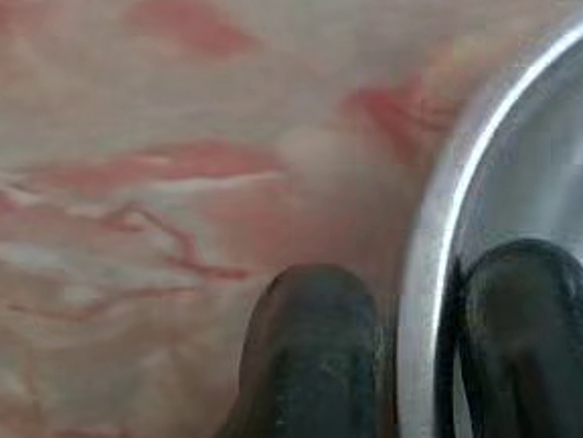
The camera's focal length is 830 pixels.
The point at (146, 297) closer than 10 in to the lens?
A. No
B. Yes
-> B
Estimate the distance between the camera and the point at (268, 157).
A. 20 in
B. 11 in
C. 36 in
D. 6 in
-> D
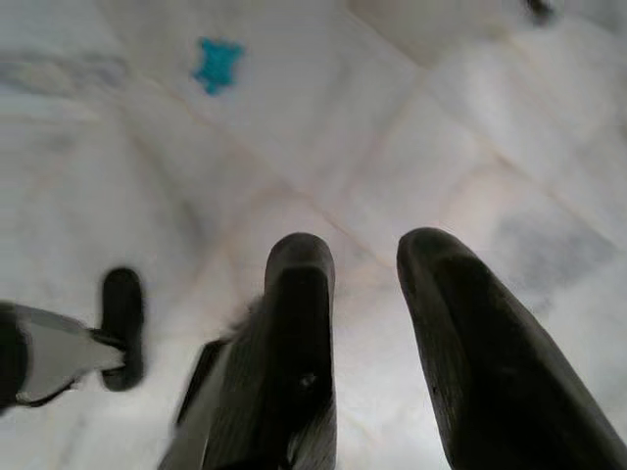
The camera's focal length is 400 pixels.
The point at (174, 168) closer than 13 in to the lens?
A. Yes
B. No
-> B
Estimate the distance between the camera and the point at (545, 94).
A. 12 in
B. 25 in
C. 53 in
D. 6 in
-> B
